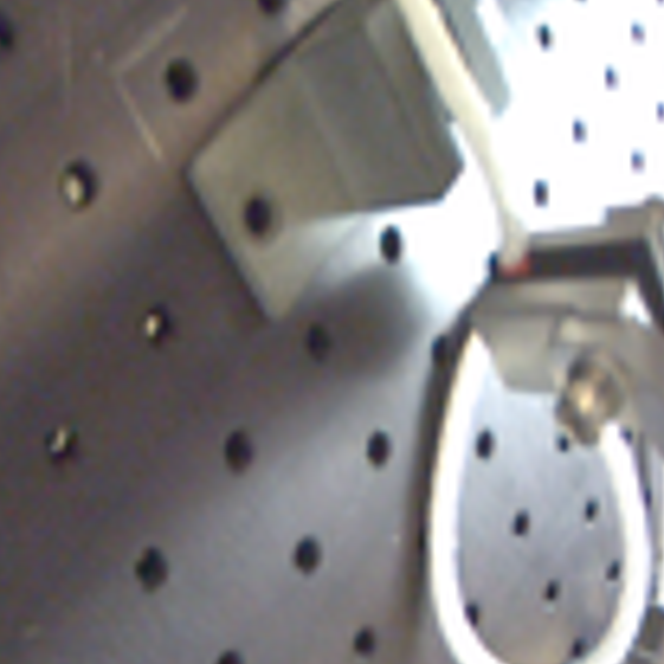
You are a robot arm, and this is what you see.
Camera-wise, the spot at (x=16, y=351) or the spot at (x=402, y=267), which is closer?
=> That would be the spot at (x=16, y=351).
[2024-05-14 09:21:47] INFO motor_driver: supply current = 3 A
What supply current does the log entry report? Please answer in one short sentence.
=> The log entry reports a supply current of 3 A.
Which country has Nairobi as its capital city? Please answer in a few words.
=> The Republic of Kenya
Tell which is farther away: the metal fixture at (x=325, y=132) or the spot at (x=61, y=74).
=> I'd go with the metal fixture at (x=325, y=132).
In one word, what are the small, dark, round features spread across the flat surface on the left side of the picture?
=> Holes
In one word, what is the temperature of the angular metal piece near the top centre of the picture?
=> Unknown
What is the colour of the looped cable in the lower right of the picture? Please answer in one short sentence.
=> The looped cable is white.
